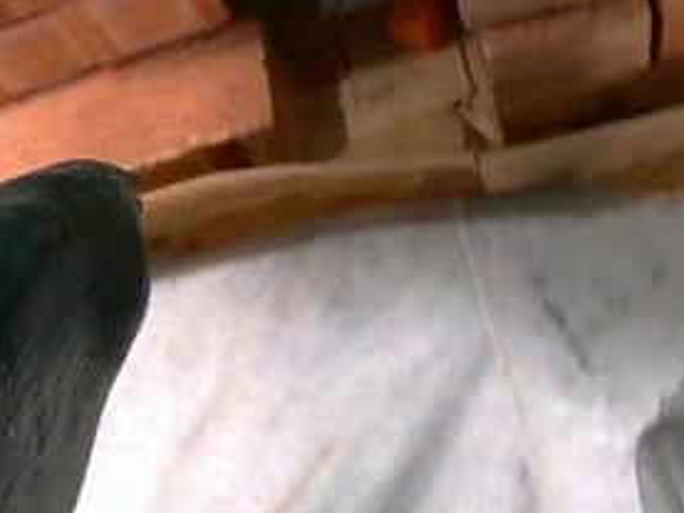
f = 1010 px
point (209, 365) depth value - 65.9 cm.
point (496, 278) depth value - 62.8 cm.
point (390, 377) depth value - 62.3 cm.
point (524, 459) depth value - 58.2 cm.
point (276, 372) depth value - 64.5 cm.
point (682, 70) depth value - 57.5 cm.
